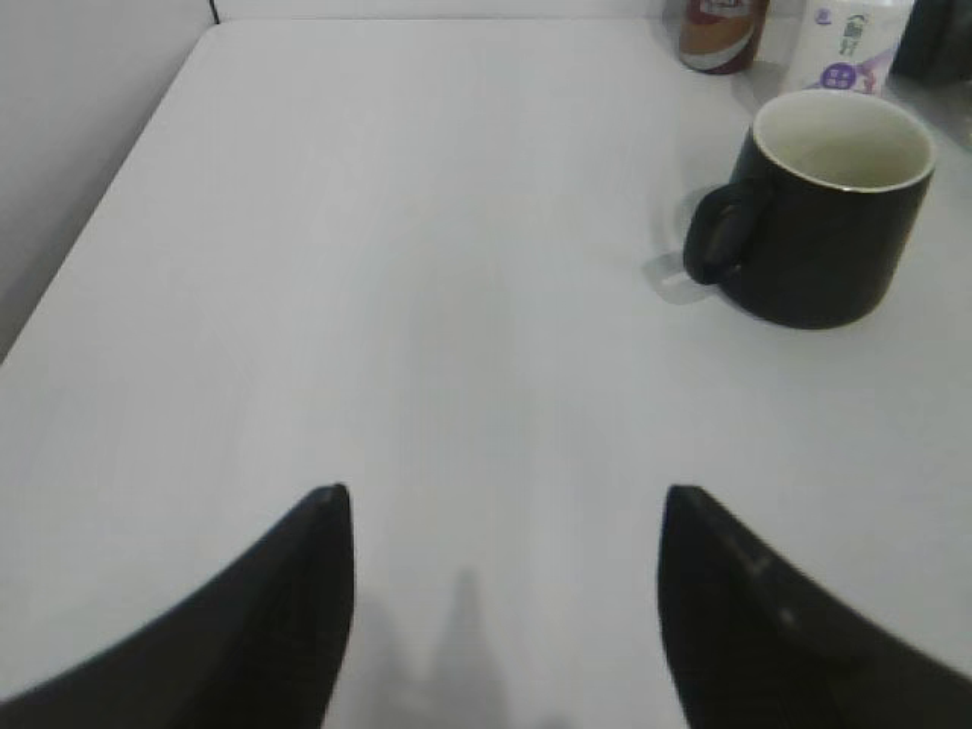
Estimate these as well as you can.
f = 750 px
Question: how far left-right is the black cup relative to the hand
Reply in plain English.
Answer: It comes to 13.9 cm right.

Question: By how much should the gripper move forward to bring its tips level with the black cup? Reply in plain English.
Answer: Roughly 23.7 cm.

